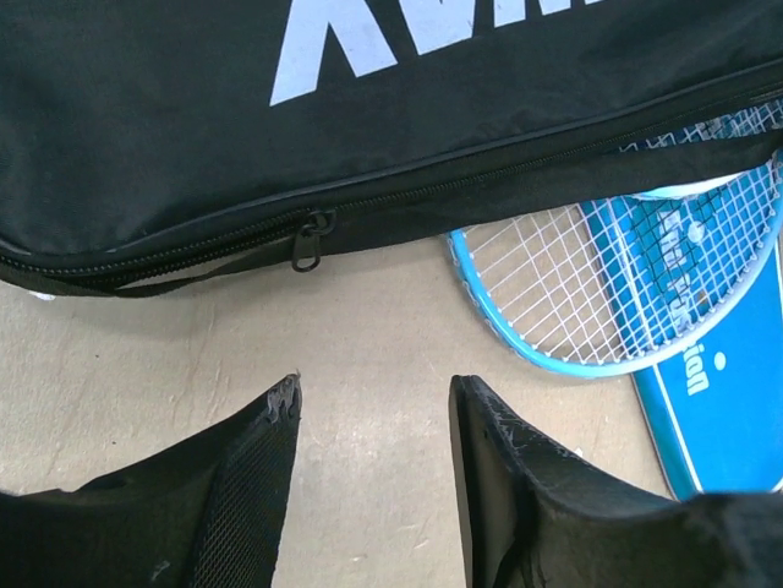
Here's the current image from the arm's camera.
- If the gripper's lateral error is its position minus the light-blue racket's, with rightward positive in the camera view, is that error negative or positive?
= negative
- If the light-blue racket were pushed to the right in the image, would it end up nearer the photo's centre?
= no
